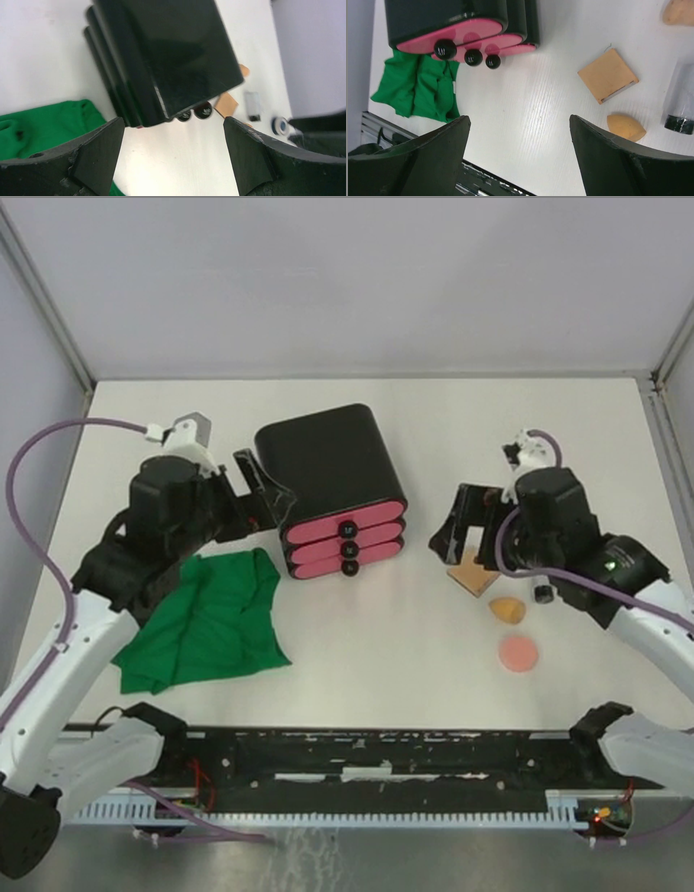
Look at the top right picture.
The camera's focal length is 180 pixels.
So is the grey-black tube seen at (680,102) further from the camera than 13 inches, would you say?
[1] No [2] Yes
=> 1
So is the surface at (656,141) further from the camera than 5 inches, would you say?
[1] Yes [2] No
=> 1
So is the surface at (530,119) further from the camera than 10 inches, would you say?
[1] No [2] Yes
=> 2
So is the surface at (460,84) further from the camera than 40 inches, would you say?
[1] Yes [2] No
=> 2
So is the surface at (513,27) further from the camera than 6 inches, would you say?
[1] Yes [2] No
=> 1
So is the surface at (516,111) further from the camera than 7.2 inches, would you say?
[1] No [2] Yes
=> 2
